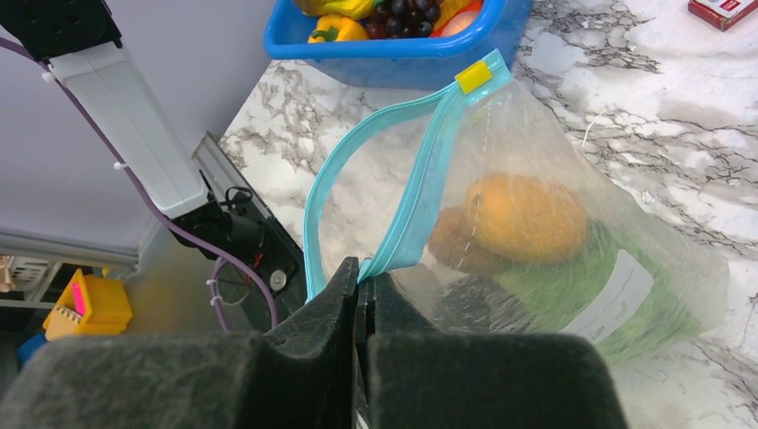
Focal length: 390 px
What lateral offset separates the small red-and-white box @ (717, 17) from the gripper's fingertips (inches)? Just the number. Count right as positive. +11.4
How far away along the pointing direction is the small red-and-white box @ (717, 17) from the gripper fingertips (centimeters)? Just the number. 24.7
